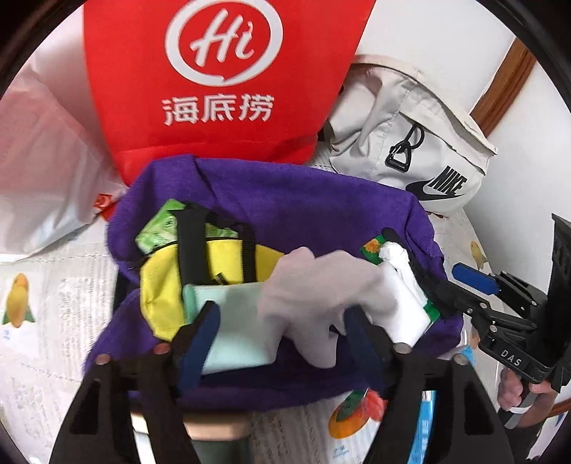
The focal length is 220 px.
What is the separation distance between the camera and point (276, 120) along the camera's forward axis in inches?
7.22

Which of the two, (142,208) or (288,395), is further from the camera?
(142,208)

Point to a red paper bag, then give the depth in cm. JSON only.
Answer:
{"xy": [214, 89], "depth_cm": 13.8}

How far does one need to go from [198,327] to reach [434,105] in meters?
0.30

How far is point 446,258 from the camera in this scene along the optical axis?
0.28 meters

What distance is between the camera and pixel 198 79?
0.12 m

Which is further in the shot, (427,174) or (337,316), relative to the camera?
(427,174)

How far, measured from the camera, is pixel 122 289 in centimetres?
12.9

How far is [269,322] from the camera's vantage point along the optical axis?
133mm

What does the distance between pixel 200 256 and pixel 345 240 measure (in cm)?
15.4

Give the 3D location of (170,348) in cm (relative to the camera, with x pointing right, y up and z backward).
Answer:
(-4.4, -4.0, -7.2)

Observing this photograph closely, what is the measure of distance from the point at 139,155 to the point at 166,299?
149 millimetres

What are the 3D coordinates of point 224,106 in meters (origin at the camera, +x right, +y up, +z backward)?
(-0.049, 0.122, -0.156)

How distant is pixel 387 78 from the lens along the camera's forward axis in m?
0.16

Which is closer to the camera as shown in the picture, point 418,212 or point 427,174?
point 427,174

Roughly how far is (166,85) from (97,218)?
0.510ft

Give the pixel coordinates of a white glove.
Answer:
(321, 281)

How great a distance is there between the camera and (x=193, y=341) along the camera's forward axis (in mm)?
78

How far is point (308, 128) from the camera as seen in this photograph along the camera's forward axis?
20.2 cm

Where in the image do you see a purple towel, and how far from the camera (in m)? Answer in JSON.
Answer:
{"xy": [303, 200], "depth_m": 0.238}
